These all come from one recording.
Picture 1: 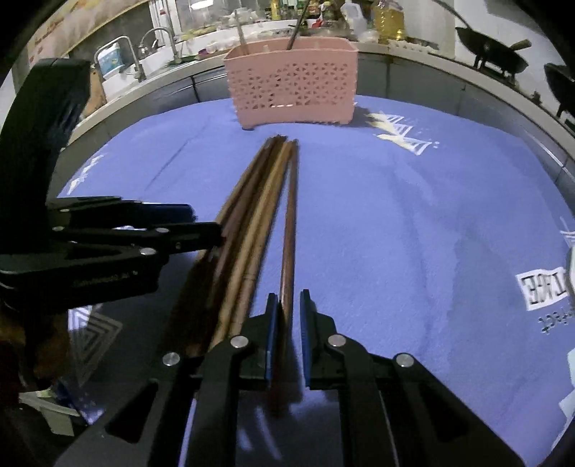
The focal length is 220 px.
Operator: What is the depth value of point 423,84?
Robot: 50.6 cm
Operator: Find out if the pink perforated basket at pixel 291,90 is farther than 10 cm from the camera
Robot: yes
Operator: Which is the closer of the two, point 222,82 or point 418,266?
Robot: point 418,266
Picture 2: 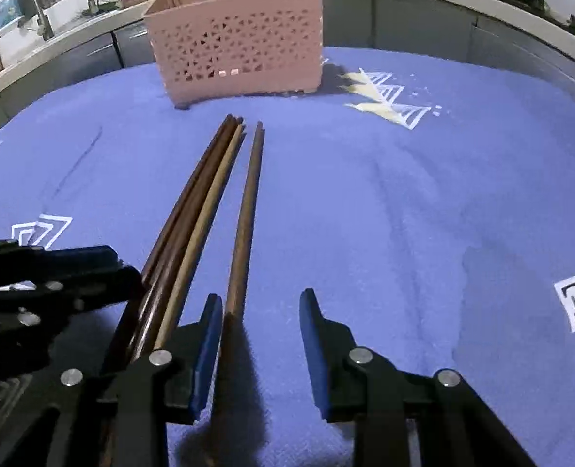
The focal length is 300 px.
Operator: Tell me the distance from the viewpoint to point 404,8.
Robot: 59.4 cm
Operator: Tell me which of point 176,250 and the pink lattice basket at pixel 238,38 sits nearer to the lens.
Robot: point 176,250
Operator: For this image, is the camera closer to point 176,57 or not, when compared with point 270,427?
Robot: no
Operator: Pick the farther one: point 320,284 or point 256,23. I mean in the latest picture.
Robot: point 256,23
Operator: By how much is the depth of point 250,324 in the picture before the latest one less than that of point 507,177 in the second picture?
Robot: 9.3 cm
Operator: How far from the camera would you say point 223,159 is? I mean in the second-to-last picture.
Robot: 22.9 cm
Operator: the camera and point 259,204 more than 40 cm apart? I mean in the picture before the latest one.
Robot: no
